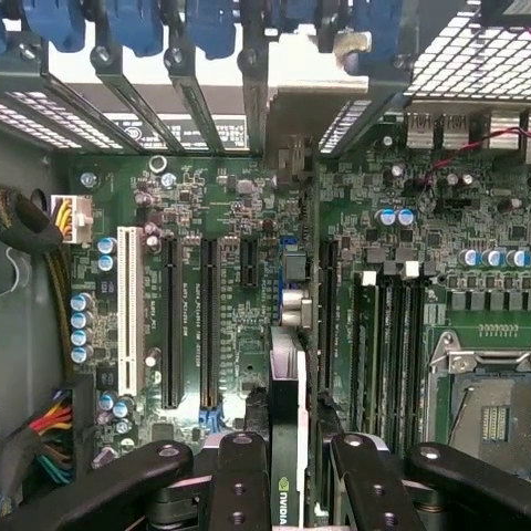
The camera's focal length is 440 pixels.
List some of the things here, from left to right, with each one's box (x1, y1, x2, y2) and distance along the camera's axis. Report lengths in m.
blue plastic latch: [22, 0, 85, 53], 0.107 m
blue silver capacitor: [70, 293, 94, 312], 0.224 m
blue silver capacitor: [70, 311, 94, 329], 0.224 m
blue silver capacitor: [71, 329, 90, 346], 0.225 m
blue silver capacitor: [71, 345, 92, 364], 0.225 m
blue silver capacitor: [96, 237, 117, 254], 0.224 m
blue silver capacitor: [97, 254, 115, 272], 0.223 m
blue silver capacitor: [98, 392, 117, 412], 0.227 m
blue plastic latch: [105, 0, 164, 58], 0.107 m
white PCI slot: [117, 227, 144, 396], 0.220 m
black PCIe slot: [160, 238, 184, 408], 0.233 m
blue plastic latch: [186, 0, 236, 60], 0.108 m
black PCIe slot: [200, 239, 220, 408], 0.224 m
black memory slot: [240, 237, 259, 288], 0.223 m
black PCIe slot: [319, 240, 339, 392], 0.223 m
blue plastic latch: [352, 0, 403, 65], 0.106 m
blue silver capacitor: [397, 208, 415, 227], 0.222 m

